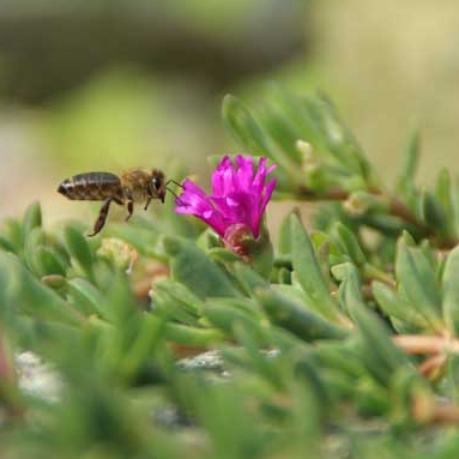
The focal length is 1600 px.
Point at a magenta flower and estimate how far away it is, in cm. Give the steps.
Position in the image: (231, 199)
Endpoints: (181, 213), (275, 168)
Size in the image = sqrt((275 - 181)^2 + (213 - 168)^2) = 104 px
Physical size: about 1.1 cm
Depth = focal length * physical size / size in the image = 1600 * 1.1 / 104 = 16.9 cm
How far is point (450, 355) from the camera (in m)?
0.16
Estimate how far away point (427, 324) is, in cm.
16.6
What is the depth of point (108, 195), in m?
0.21
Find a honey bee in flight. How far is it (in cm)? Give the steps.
Position in the image: (115, 191)
Endpoints: (59, 192), (174, 182)
Size in the image = sqrt((174 - 59)^2 + (192 - 182)^2) = 115 px
Physical size: about 1.6 cm
Depth = focal length * physical size / size in the image = 1600 * 1.6 / 115 = 22.3 cm
